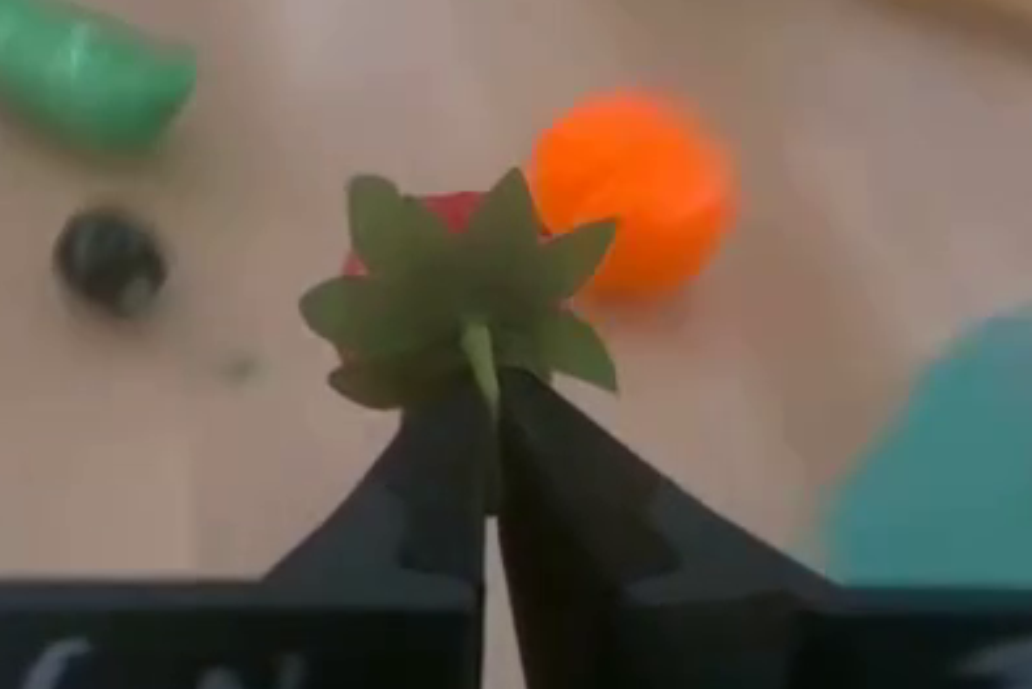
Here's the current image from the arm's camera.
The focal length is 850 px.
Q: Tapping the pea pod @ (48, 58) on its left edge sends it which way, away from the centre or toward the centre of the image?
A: toward the centre
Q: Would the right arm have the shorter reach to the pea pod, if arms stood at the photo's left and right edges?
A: no
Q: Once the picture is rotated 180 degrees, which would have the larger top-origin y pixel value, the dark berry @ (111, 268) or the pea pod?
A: the pea pod
